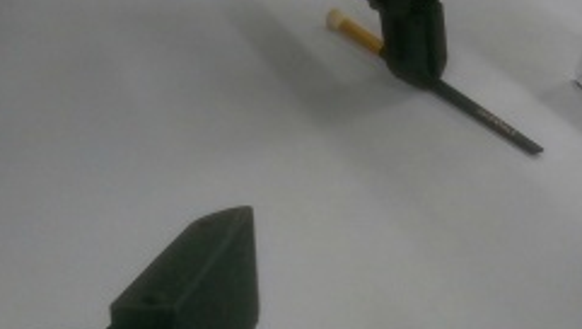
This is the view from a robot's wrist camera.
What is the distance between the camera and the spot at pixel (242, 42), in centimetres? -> 31.5cm
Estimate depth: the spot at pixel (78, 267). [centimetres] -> 21.1cm
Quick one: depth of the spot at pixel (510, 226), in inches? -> 8.1in
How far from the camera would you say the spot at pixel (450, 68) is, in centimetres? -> 28.7cm
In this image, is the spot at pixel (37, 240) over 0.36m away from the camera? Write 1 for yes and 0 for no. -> 0
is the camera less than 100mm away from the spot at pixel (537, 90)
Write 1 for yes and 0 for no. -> 0
